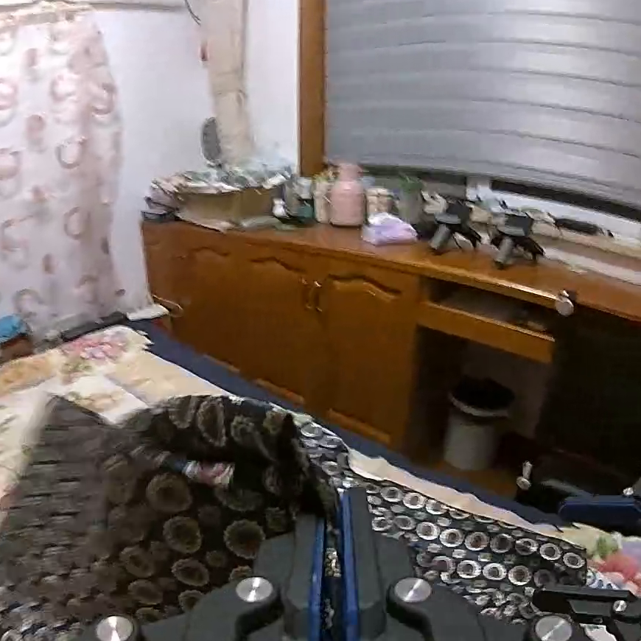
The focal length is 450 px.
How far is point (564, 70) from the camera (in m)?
1.098
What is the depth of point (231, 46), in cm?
165.8
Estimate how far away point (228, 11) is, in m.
1.548
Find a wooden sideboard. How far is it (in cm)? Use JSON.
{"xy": [354, 331], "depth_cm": 147.9}
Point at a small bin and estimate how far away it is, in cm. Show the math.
Position in the image: (480, 404)
Opposite edges: (449, 416), (498, 431)
Size in pixels = sqrt((498 - 449)**2 + (431 - 416)**2) = 51 px
Physical size ~ 17.9 cm
Distance from the camera = focal length * physical size / size in pixels = 450 * 17.9 / 51 = 157.9 cm
